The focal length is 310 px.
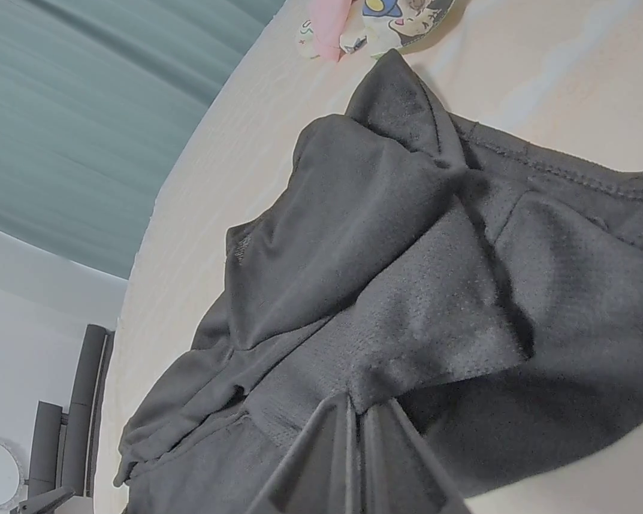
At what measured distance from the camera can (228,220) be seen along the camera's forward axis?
1.189 ft

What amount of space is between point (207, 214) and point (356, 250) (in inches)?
15.58

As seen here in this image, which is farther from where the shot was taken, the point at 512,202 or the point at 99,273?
the point at 99,273

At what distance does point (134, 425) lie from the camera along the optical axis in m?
0.35

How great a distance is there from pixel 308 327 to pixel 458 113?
130 millimetres

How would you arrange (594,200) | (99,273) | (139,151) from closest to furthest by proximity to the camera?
(594,200) < (139,151) < (99,273)

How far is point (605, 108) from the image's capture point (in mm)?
79

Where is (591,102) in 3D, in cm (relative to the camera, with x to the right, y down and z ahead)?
(10.2, -5.8, 8.3)

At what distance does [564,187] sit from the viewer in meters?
0.09

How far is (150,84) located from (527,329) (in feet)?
6.04

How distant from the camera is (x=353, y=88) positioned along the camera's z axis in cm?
23.0

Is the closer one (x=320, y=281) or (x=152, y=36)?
(x=320, y=281)

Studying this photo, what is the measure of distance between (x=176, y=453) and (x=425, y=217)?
0.997ft

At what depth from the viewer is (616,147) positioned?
74mm

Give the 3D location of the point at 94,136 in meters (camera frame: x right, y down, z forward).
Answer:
(-1.330, -0.667, 1.512)

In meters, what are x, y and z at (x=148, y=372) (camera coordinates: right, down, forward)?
(-0.283, 0.190, 0.463)

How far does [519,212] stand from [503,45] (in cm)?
10.4

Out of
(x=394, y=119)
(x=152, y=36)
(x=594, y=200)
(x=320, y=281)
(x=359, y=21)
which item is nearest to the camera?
(x=594, y=200)

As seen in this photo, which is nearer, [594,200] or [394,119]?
[594,200]

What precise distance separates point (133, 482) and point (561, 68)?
55.7 cm

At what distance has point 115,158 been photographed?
1.65m

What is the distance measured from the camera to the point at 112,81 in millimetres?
1308

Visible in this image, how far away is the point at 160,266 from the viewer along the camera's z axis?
64.4cm
